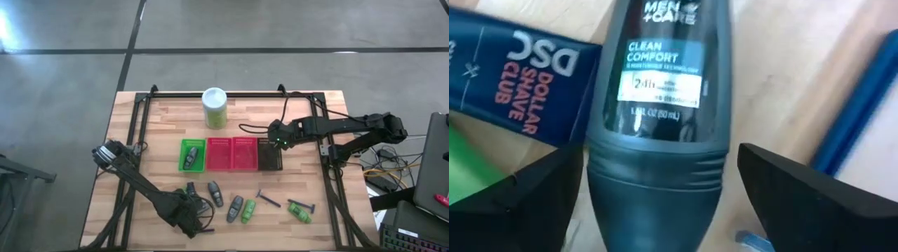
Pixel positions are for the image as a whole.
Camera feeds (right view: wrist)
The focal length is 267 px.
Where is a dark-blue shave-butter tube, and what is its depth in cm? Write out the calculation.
Location: (480, 63)
Edge pixels: (465, 112), (490, 17)
Apparent span = √((490 − 465)² + (112 − 17)²) = 98 px
Actual span ≈ 3.5 cm
Distance from the camera = focal length × actual span / apparent span = 267 × 3.5 / 98 = 9.5 cm
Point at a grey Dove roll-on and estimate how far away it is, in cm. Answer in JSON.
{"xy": [665, 80], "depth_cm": 7.9}
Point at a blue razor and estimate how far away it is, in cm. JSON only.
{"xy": [857, 112], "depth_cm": 11.3}
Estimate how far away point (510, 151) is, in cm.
11.0
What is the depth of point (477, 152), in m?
0.102
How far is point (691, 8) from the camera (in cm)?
8.0
